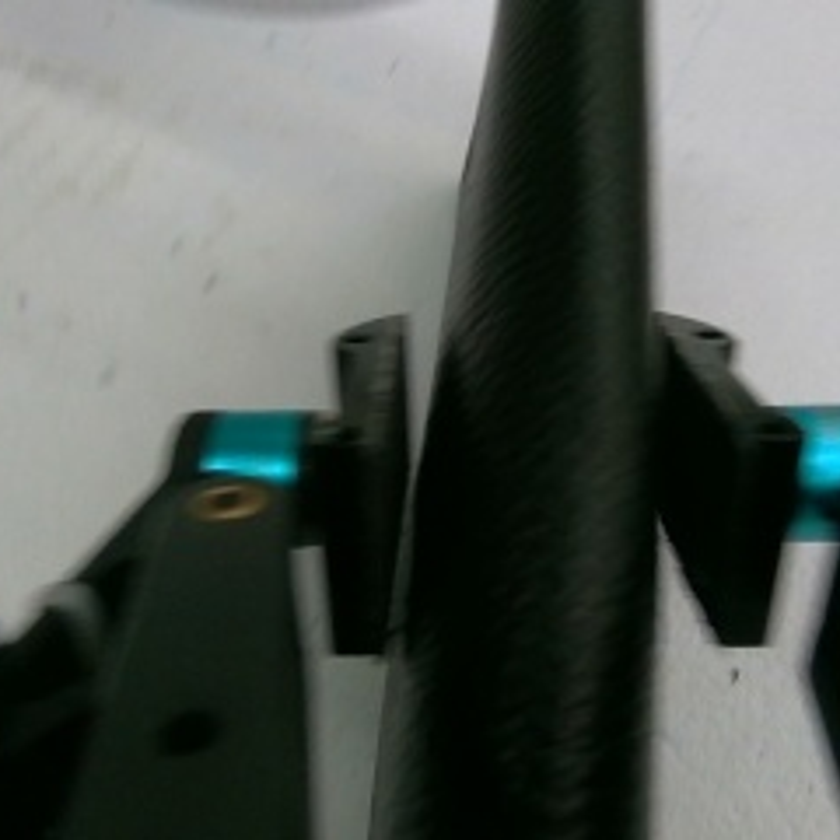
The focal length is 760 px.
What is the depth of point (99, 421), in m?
0.167
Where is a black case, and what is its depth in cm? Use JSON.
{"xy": [547, 435], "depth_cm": 8.7}
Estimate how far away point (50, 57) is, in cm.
21.8
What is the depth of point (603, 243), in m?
0.098
